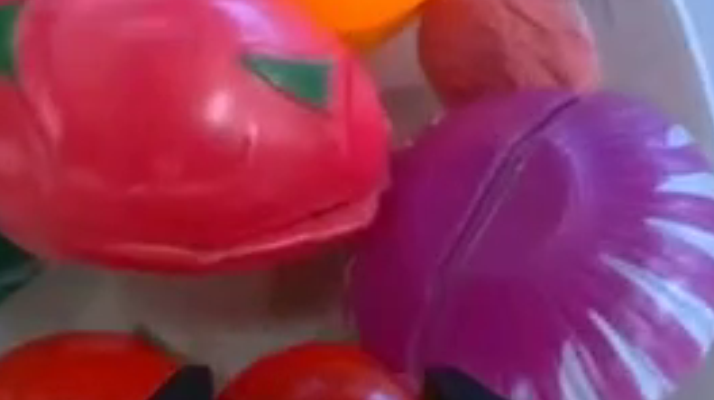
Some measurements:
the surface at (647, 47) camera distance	18.7 cm
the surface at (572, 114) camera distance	12.4 cm
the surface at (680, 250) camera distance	11.8 cm
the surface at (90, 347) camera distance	11.9 cm
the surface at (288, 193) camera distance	11.4 cm
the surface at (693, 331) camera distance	11.8 cm
